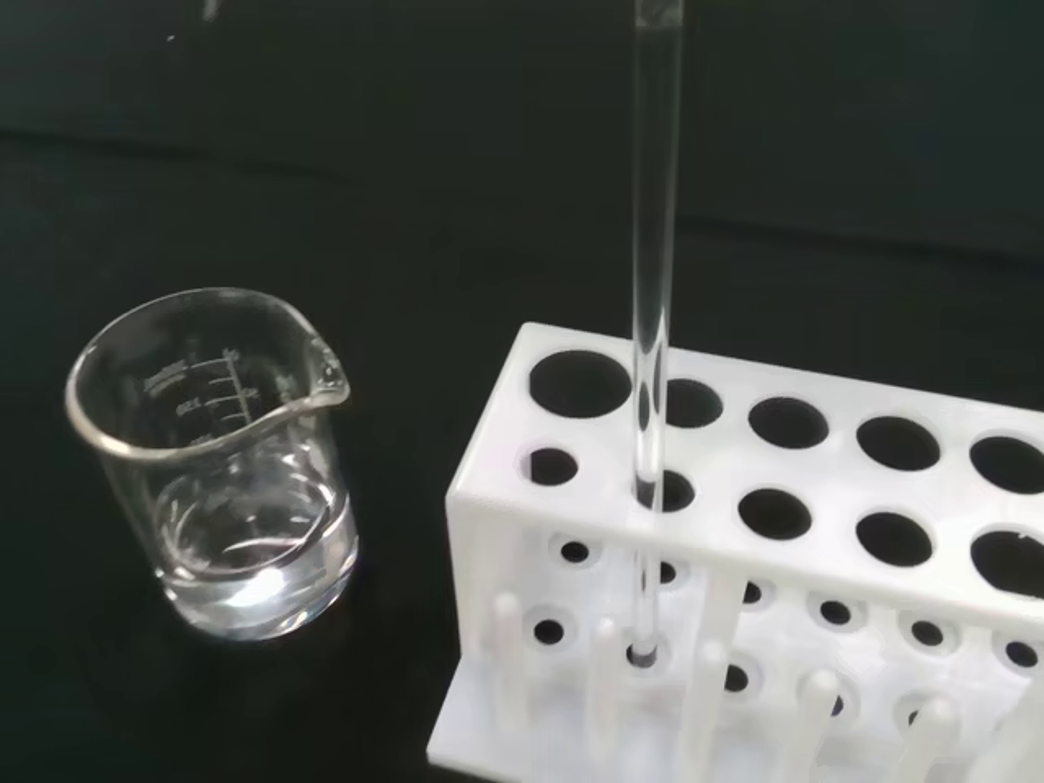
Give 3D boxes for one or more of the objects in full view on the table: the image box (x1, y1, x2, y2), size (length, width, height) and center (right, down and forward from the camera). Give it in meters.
glass beaker: [65, 289, 357, 639], [0.065, 0.065, 0.099], [-0.090, 0.028, 0.313] m

